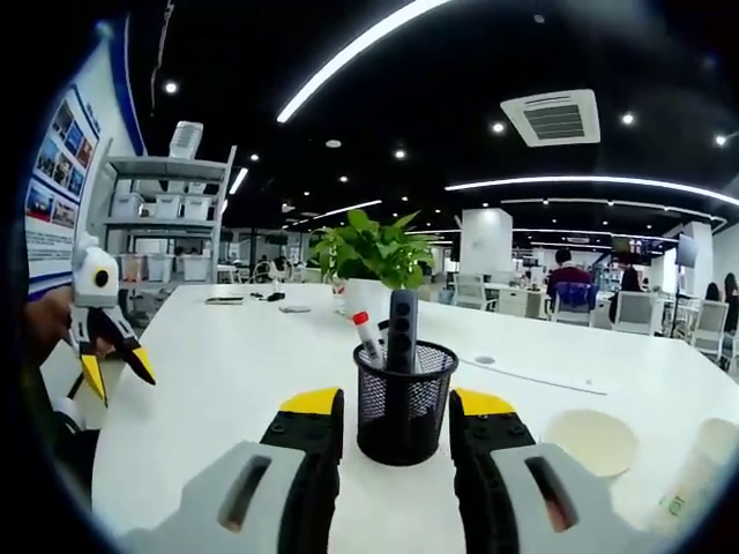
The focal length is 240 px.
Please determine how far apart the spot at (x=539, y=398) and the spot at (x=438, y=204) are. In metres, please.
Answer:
About 5.34 m apart.
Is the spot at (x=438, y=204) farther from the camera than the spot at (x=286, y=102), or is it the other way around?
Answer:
The spot at (x=438, y=204) is the more distant one.
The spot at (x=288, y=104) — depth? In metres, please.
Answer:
About 1.93 m from the camera.
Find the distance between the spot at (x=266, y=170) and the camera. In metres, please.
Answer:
Maybe 4.06 m.
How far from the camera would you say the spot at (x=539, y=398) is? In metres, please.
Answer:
0.28 m or so.
